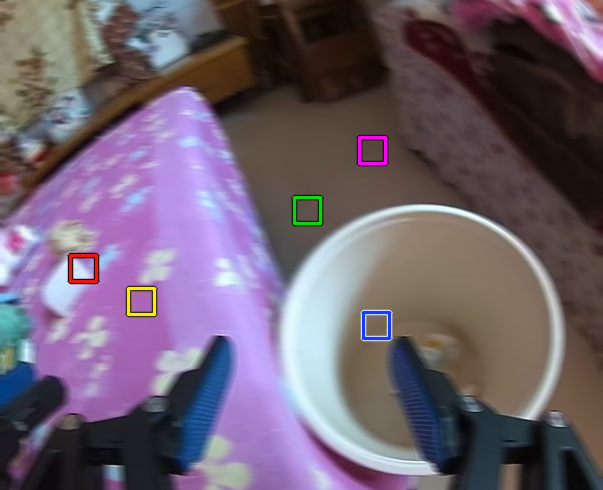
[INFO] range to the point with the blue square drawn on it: 475 millimetres.
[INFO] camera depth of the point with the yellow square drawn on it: 236 millimetres.
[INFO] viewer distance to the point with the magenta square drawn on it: 996 millimetres.
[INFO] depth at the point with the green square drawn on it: 896 millimetres.
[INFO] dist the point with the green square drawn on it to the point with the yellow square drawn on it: 693 millimetres.
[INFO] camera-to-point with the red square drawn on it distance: 268 millimetres.
